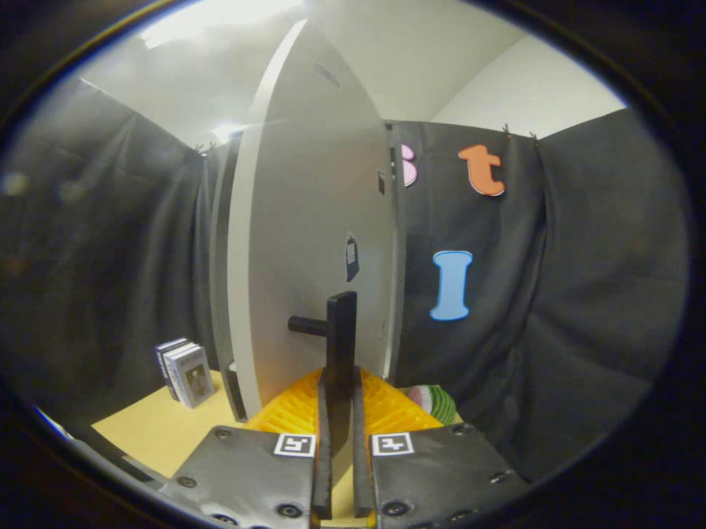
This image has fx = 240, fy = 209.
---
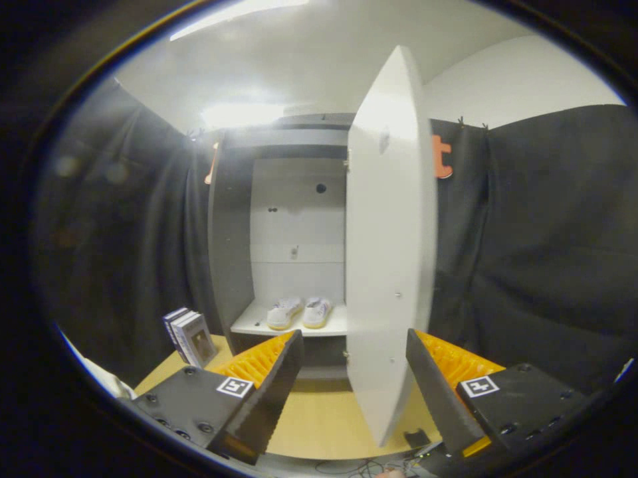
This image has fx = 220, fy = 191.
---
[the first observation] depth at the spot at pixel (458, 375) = 887 mm
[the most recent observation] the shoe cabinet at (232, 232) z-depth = 632 mm
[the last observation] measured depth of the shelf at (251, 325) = 558 mm
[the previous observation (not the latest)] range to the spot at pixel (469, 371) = 878 mm
